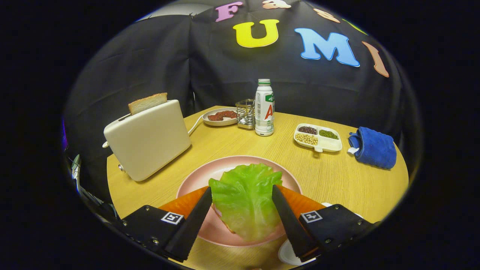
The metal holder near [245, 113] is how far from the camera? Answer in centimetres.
42.1 centimetres, roughly.
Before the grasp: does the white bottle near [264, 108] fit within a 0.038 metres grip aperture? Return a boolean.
false
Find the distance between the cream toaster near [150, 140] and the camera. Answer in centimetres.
About 21.2 centimetres.
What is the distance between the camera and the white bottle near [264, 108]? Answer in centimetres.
Estimated at 34.0 centimetres.
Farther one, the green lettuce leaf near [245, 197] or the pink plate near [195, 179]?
The pink plate.
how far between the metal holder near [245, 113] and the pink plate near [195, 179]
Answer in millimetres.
That's roughly 303 millimetres.
